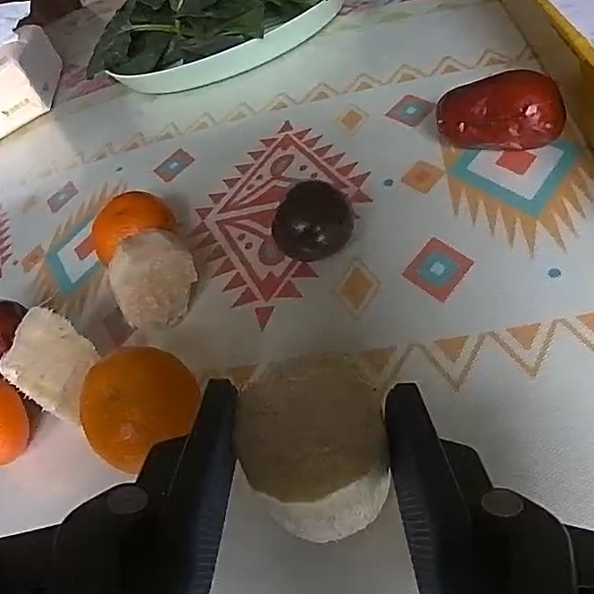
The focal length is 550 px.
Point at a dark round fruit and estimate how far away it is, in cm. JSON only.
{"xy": [313, 224], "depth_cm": 16.8}
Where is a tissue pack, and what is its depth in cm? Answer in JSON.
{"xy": [10, 87], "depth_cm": 32.9}
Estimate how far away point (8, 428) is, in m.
0.149
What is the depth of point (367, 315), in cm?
16.1
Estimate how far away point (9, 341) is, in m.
0.169
